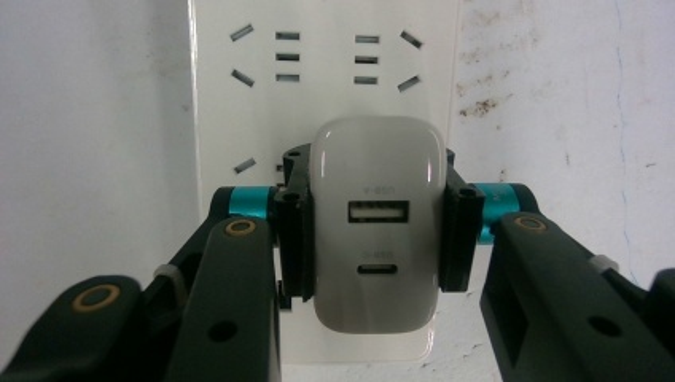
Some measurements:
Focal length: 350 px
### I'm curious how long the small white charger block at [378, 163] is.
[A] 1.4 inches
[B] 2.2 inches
B

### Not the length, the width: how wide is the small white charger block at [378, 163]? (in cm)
3.1 centimetres.

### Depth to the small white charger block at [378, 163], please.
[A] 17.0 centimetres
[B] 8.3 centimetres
B

